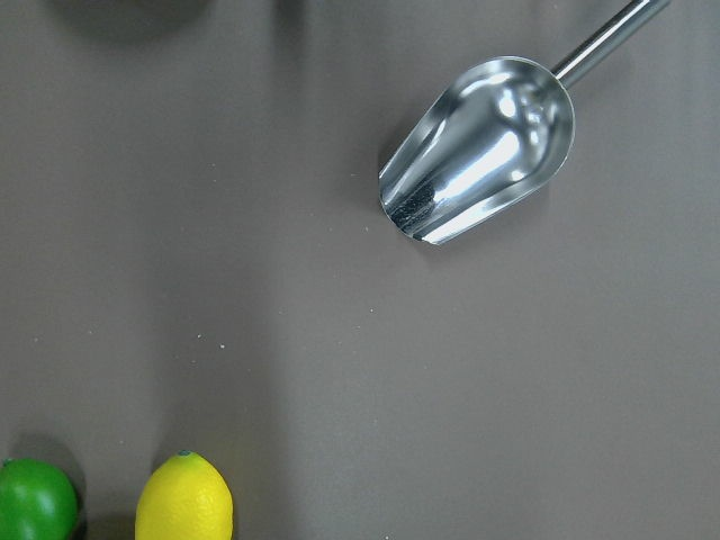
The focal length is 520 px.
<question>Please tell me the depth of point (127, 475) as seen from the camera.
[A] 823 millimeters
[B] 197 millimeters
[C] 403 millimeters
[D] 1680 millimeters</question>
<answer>C</answer>
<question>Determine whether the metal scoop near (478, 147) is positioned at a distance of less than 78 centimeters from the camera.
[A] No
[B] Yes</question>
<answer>B</answer>
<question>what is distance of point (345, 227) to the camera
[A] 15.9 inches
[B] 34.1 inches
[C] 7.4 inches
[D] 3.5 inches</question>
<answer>A</answer>
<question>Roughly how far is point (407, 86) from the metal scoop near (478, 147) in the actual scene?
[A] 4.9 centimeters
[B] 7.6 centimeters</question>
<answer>B</answer>
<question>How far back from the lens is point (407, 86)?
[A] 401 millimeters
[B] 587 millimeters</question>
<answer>A</answer>
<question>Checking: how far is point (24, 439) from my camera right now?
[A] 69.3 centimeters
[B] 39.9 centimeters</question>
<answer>B</answer>
